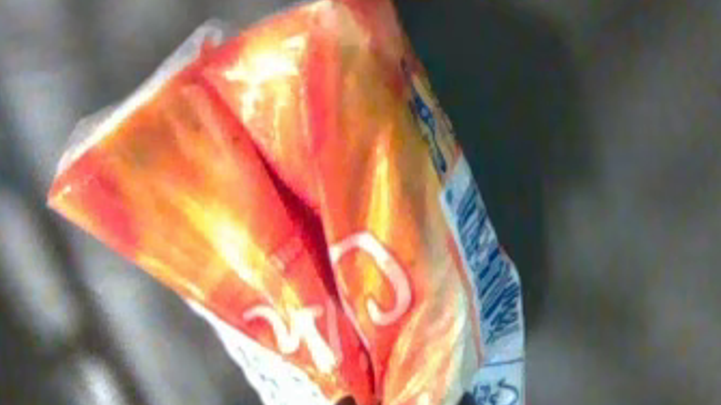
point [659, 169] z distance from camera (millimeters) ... 101
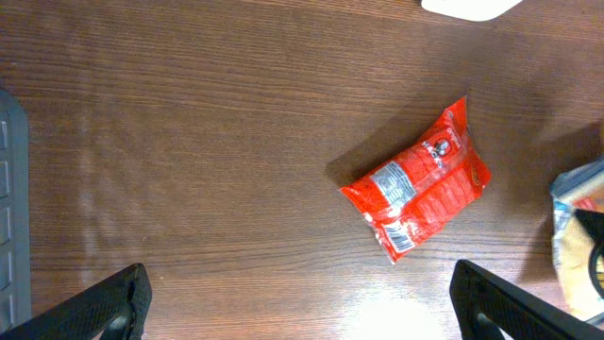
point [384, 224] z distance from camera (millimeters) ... 319
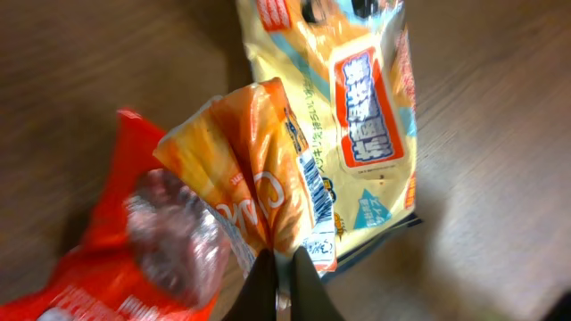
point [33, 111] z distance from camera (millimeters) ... 178
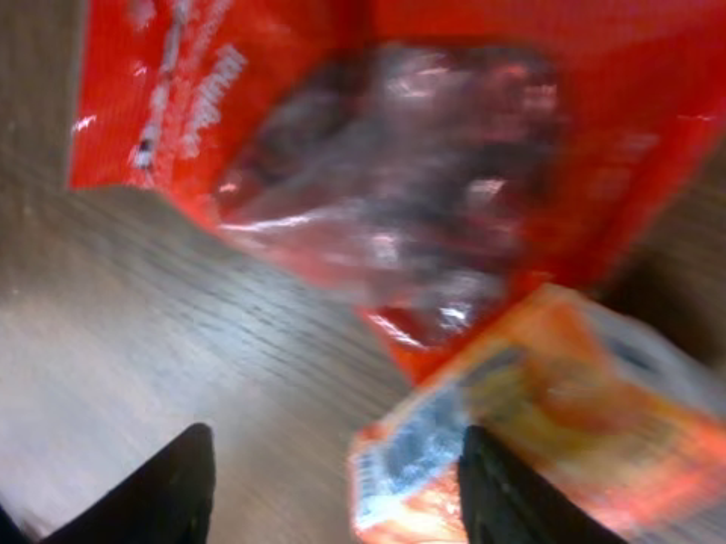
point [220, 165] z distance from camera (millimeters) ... 126
